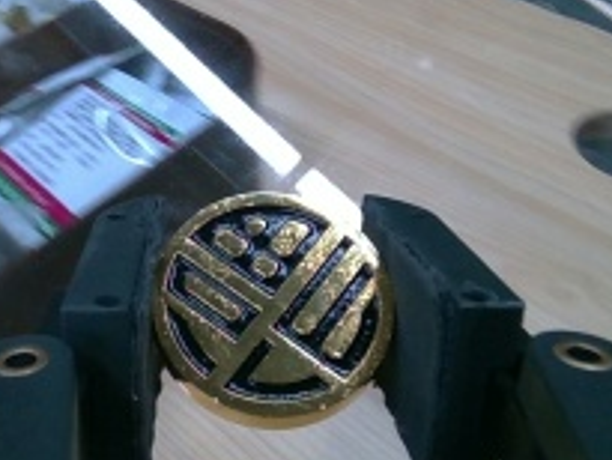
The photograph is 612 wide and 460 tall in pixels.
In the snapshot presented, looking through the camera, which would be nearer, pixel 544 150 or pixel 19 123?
pixel 19 123

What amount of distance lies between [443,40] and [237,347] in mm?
328

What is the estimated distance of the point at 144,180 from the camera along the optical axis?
0.720 feet

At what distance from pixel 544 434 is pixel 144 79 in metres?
0.231

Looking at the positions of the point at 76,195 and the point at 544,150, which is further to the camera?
the point at 544,150

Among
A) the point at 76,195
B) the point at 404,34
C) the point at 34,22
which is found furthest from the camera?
the point at 404,34

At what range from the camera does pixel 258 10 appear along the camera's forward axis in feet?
1.304

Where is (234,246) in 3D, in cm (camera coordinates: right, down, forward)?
(-1.1, 0.2, 9.6)

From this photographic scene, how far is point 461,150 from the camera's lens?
0.318 metres

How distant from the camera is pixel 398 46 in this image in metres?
0.373

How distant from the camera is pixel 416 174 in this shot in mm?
307

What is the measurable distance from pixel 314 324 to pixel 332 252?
1.1cm

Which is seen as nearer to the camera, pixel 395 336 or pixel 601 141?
pixel 395 336

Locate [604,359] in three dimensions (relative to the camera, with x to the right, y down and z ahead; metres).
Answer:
(0.030, 0.013, 0.072)

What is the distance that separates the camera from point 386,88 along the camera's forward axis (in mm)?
349

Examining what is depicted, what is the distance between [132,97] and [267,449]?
5.68 inches

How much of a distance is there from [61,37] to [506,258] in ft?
0.715

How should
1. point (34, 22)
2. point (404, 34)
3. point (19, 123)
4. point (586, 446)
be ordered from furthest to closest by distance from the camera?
point (404, 34), point (34, 22), point (19, 123), point (586, 446)

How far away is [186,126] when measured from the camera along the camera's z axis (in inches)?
9.51

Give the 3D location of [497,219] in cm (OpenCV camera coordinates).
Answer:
(7.9, -0.5, 29.1)

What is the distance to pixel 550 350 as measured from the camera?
0.073 meters

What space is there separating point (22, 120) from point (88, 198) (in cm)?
5.4

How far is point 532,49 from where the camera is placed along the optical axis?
0.372 metres
